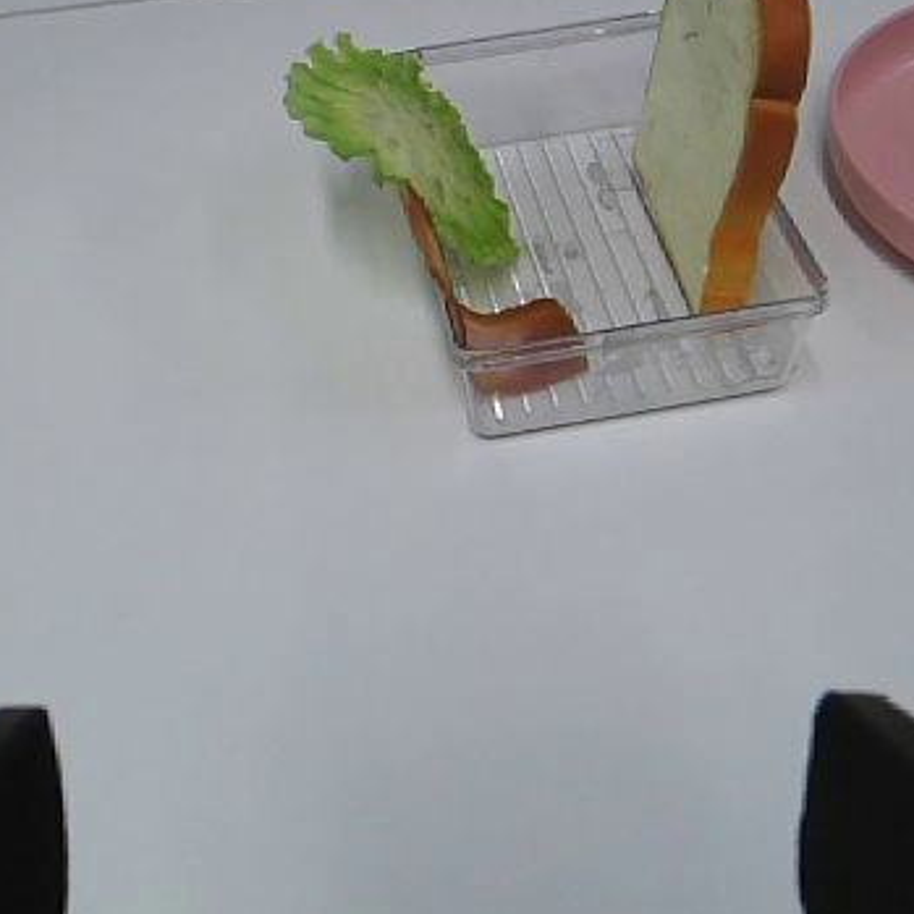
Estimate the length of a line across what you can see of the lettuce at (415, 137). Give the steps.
True size ≈ 10.2 cm
Opposite edges: (310, 55), (506, 209)
Size in pixels = √((506 − 310)² + (209 − 55)²) = 249 px
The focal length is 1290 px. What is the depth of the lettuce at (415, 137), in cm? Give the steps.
Distance = focal length × true size / size in pixels = 1290 × 10.2 / 249 = 52.8 cm
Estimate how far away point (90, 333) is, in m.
0.521
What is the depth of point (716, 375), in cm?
47.1
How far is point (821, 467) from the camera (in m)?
0.461
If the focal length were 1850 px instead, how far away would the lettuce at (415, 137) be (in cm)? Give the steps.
Distance = focal length × true size / size in pixels = 1850 × 10.2 / 249 = 75.8 cm
